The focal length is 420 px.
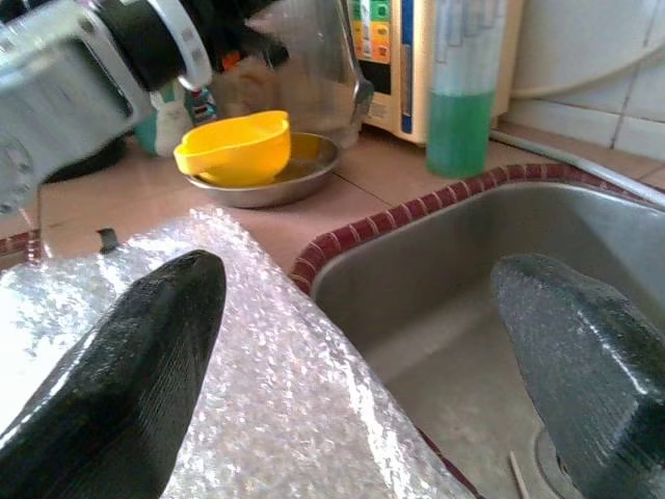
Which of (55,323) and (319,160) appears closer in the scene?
(55,323)

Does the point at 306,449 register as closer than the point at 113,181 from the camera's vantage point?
Yes

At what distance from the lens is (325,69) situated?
0.484 m

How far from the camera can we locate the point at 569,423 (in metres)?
0.071

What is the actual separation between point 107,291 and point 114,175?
27.6 centimetres

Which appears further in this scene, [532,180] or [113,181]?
[113,181]

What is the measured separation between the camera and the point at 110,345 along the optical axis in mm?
61

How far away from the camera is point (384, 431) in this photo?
0.560ft

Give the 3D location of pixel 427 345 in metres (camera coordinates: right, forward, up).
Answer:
(0.097, 0.425, -0.104)

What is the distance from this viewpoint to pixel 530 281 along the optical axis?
8.4 cm

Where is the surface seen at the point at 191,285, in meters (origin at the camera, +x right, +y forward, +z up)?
(-0.028, 0.082, -0.008)

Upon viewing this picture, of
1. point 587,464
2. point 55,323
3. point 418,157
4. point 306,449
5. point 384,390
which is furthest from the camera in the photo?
point 418,157

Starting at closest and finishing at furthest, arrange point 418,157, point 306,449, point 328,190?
point 306,449, point 328,190, point 418,157

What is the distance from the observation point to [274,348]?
21.6 centimetres

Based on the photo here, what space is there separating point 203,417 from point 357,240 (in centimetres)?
19.5

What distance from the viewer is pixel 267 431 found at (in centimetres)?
17.7

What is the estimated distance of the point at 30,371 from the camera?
22.5cm

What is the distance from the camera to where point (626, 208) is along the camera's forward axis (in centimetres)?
36.7

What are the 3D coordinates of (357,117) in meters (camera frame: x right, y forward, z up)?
(0.030, 0.496, 0.151)

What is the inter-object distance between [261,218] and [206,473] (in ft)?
0.776

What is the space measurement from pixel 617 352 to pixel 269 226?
1.035 ft

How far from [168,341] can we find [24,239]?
414mm

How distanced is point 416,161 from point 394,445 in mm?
340
